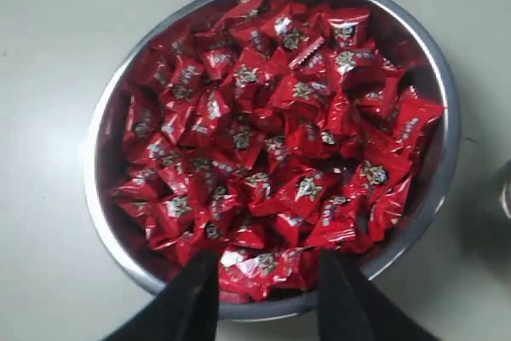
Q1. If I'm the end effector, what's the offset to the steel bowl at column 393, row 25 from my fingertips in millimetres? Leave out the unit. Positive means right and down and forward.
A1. (+82, -62, +187)

